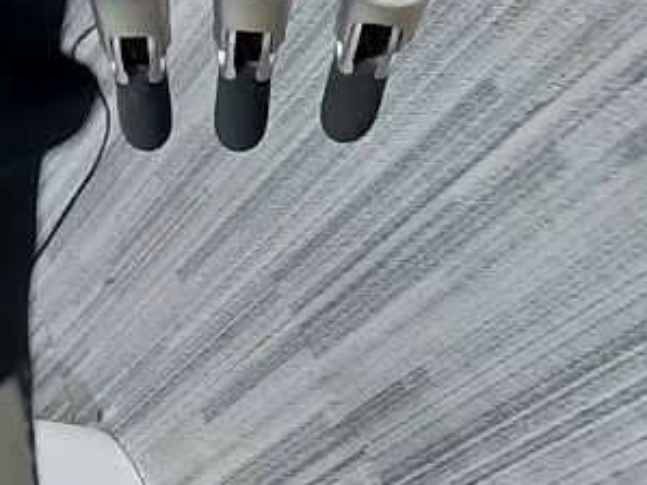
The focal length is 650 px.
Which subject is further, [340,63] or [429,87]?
[429,87]

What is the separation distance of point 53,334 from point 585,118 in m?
0.82

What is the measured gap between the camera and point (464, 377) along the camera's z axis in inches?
25.91

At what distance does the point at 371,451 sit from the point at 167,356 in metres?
0.32

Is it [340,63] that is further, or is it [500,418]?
[500,418]

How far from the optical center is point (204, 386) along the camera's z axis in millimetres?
834

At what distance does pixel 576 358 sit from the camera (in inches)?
24.03

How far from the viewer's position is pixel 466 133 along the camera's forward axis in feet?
2.23

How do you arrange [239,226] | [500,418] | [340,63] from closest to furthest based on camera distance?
[340,63] → [500,418] → [239,226]

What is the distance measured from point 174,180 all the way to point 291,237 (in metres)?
0.21

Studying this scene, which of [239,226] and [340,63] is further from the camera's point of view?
[239,226]

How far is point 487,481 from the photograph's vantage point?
637 millimetres

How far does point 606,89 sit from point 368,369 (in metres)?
0.34

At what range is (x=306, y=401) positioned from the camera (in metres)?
0.75

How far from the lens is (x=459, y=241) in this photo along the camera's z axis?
0.67 meters

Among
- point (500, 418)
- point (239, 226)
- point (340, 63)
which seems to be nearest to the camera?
point (340, 63)

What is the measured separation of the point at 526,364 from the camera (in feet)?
2.07

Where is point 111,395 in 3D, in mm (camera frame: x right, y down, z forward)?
(-317, 229, 934)

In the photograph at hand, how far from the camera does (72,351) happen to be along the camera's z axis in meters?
0.99

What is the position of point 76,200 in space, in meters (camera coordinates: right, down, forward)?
(-0.396, -0.070, 1.010)

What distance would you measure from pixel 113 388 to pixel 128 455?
0.333 ft

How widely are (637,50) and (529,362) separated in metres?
0.28

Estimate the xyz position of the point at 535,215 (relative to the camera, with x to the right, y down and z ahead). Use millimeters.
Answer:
(186, -23, 640)
